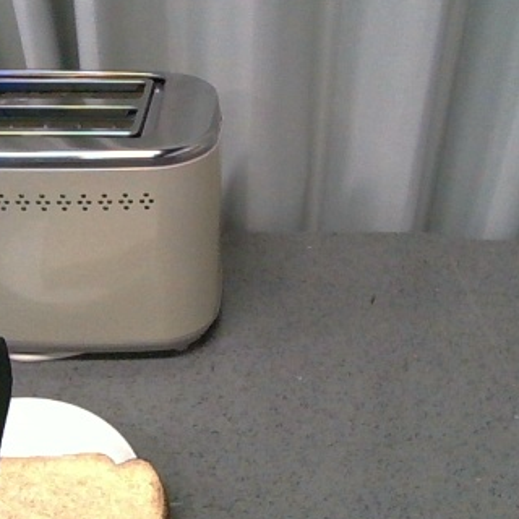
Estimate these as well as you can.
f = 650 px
Operator: With 12 o'clock as straight ahead, which is closer to the direction of the plate seen at (41, 428) for a viewer at the camera looking where it looks: 3 o'clock or 9 o'clock?
(A) 9 o'clock
(B) 3 o'clock
Robot: A
Operator: If the toaster slid a bit leftward in the camera's view, would the room between it and the gripper become larger or smaller?
(A) smaller
(B) larger
Robot: B
Operator: Imagine arms parked at each side of the frame. Which arm, right or left, would need to stretch less to reach the toaster?
(A) right
(B) left
Robot: B
